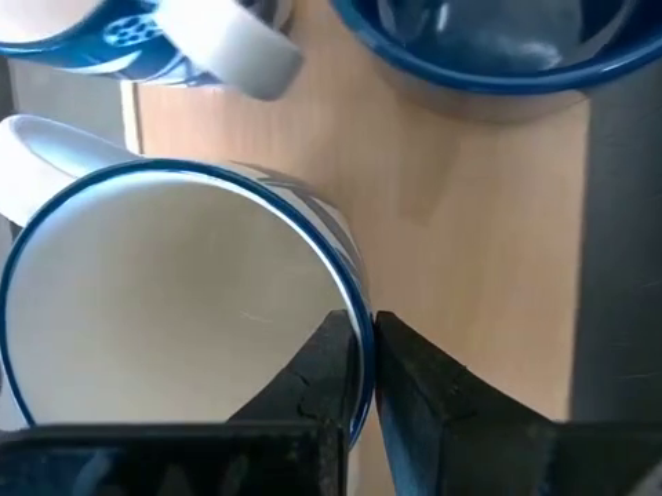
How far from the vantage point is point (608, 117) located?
207 mm

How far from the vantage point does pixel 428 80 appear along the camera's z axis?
103 millimetres

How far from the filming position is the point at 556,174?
175 mm

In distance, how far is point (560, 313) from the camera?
0.18 metres

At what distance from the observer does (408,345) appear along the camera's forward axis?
3.32 inches

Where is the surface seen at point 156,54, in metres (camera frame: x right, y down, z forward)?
(-0.047, -0.052, 0.119)

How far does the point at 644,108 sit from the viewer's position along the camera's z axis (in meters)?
0.20

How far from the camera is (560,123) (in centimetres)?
17.2

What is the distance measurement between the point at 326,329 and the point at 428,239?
0.357ft

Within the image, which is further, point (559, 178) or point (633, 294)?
point (633, 294)

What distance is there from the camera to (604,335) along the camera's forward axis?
22.4 centimetres

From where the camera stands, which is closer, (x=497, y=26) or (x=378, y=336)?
(x=378, y=336)

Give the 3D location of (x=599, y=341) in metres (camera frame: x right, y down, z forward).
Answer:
(0.135, 0.047, 0.225)

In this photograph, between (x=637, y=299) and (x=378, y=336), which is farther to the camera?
(x=637, y=299)

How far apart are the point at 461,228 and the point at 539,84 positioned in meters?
0.10

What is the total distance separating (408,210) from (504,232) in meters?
0.04

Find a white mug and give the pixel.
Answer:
(173, 295)

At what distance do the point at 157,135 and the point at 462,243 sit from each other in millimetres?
150
